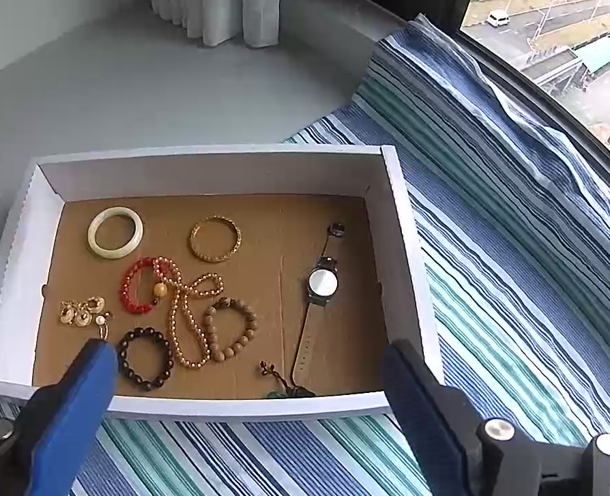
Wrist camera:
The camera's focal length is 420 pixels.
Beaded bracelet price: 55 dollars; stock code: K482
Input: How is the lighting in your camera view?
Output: Bright, natural daylight
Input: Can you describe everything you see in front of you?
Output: A shallow open box with white sides and a brown bottom holds several bracelets, a beaded strand, some small gold-coloured pieces and what looks like a watch. The box is next to striped blue, green and white fabric, with a pale surface behind it. Dark gripper fingers, one with a blue face, reach in from the lower corners, and a window at the top right shows a road and a white vehicle outside.
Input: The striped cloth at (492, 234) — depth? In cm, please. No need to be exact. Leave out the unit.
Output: 57
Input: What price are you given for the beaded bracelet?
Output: The beaded bracelet's price is 55 dollars.
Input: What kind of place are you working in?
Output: I'm in a spot beside a window, with a view of the outdoors below.
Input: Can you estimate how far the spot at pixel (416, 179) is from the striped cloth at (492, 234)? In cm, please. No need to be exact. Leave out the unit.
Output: 14
